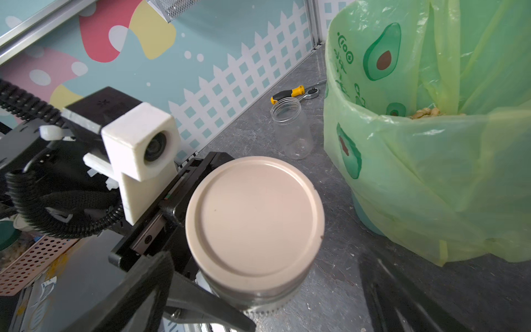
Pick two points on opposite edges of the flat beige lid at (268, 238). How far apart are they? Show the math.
Actual size ≈ 7.7 cm
Edge pixels: (194, 191), (311, 266)
Apparent size = √((311 - 194)² + (266 - 191)²) = 139 px
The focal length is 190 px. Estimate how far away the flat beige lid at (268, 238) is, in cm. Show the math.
Depth = focal length · actual size / apparent size = 190 · 7.7 / 139 = 10.5 cm
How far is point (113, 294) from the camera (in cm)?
6.8
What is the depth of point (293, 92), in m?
0.58
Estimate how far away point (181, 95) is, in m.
0.60
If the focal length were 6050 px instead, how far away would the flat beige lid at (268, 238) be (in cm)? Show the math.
Depth = focal length · actual size / apparent size = 6050 · 7.7 / 139 = 335.1 cm
